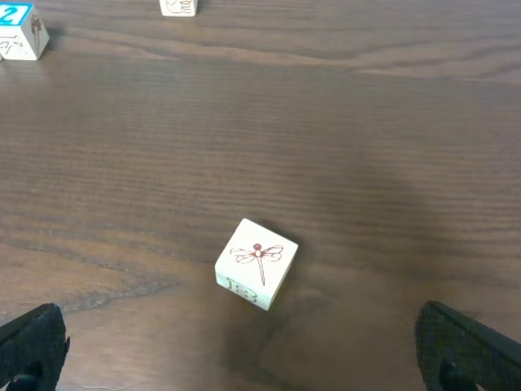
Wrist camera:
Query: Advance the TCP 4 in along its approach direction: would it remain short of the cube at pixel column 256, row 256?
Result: Nope
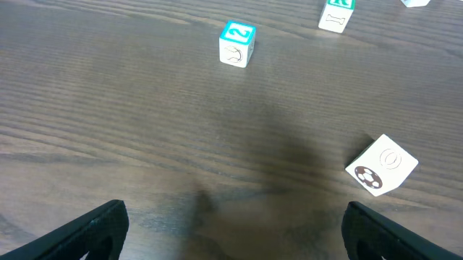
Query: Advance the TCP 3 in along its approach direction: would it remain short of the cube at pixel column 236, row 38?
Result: Yep
